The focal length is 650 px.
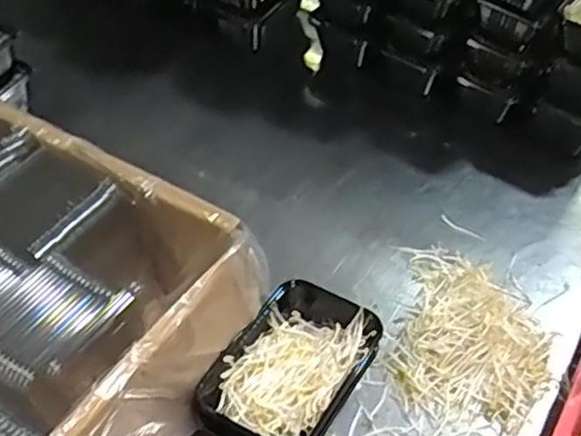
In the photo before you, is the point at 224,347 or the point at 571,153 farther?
the point at 571,153

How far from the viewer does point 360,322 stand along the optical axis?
0.669 metres

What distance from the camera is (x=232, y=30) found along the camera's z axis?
109.2 centimetres

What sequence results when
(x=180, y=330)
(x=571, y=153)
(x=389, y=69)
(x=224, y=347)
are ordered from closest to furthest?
(x=180, y=330), (x=224, y=347), (x=571, y=153), (x=389, y=69)

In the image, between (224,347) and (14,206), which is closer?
(224,347)

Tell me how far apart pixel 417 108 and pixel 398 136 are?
57 millimetres

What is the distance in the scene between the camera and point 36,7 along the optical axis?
129.9 cm

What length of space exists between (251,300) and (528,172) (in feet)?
1.826

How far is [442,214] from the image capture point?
2.836ft

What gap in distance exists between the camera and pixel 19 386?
51.7cm

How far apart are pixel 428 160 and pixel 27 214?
60.6cm

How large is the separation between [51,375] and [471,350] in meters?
0.427

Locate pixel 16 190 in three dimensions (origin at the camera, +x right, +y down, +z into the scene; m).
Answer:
(-0.379, -0.035, 0.947)

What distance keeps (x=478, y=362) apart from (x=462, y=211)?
0.248 m

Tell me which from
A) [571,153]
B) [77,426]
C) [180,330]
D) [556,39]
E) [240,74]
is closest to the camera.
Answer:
[77,426]

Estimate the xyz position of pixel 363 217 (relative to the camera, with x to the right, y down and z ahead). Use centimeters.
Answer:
(10.4, -0.1, 91.5)

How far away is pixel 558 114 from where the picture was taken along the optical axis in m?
0.898

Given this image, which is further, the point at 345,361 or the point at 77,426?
the point at 345,361

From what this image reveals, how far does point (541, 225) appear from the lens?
0.857 meters

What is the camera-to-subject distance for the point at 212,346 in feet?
1.972

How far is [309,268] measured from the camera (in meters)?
0.844

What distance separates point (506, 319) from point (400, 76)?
0.452 metres

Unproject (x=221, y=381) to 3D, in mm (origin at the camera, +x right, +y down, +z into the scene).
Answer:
(-66, 157, 620)
